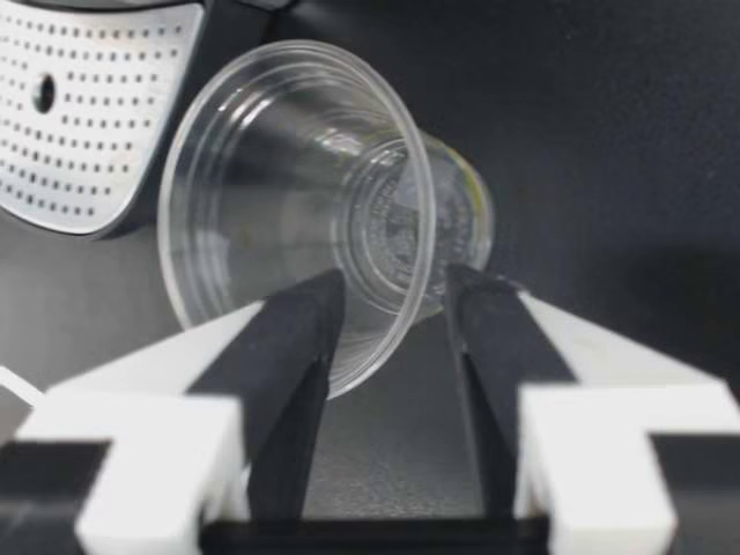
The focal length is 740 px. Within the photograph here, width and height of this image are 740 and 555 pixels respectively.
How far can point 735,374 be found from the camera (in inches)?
7.48

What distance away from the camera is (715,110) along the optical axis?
7.54 inches

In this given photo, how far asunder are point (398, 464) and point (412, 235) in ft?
0.26

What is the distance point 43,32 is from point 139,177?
0.09 meters

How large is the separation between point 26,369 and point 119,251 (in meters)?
0.10

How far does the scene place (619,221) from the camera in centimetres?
20.6

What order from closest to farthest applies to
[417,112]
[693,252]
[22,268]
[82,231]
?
[693,252] < [417,112] < [82,231] < [22,268]

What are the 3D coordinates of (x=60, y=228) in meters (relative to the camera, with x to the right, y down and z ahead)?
(-0.130, -0.025, 0.313)

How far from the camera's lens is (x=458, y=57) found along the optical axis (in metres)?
0.23

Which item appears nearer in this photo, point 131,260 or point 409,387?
point 409,387

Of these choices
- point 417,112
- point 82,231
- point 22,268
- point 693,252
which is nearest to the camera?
point 693,252

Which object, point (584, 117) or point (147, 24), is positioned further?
point (147, 24)

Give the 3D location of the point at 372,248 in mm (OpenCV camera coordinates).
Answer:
(2, -13, 232)

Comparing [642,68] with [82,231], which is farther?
[82,231]

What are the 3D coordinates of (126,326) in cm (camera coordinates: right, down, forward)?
(-10.8, 1.8, 33.2)

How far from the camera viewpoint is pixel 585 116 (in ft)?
0.69

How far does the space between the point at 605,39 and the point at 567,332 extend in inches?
5.95

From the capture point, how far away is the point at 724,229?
19.1cm

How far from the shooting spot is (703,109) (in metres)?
0.19

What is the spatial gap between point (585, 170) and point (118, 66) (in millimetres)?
188

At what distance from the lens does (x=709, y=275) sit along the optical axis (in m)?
0.19

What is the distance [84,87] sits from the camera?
0.30 meters

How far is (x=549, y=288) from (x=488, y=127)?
0.174 feet
